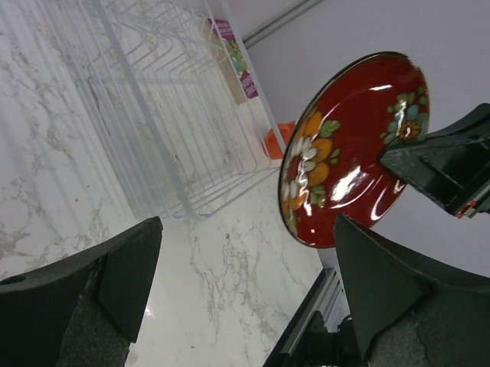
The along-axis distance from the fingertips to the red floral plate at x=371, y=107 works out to 11 centimetres.
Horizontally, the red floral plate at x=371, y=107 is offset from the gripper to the right.
